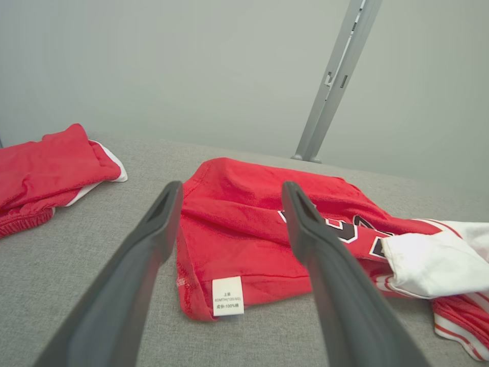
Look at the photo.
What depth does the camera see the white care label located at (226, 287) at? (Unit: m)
Approximately 0.218 m.
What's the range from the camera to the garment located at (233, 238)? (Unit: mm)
The depth is 274 mm.
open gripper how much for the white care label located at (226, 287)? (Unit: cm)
Probably around 2.6 cm.
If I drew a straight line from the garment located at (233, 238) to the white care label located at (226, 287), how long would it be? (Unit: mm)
It comes to 64 mm.
